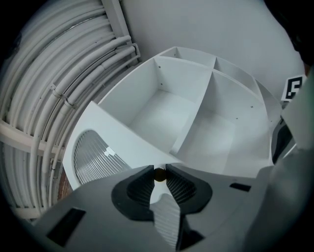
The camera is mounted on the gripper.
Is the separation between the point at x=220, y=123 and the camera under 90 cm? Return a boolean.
True
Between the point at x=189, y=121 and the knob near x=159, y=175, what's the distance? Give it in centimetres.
12.9 cm
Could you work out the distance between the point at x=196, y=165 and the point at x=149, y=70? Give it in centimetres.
56.1 cm
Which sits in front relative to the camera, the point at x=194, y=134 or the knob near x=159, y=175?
The knob near x=159, y=175
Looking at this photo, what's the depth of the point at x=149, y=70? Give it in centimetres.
36.2 cm
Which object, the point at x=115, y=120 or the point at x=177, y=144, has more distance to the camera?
The point at x=115, y=120
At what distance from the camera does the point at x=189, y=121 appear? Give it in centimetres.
16.6 cm
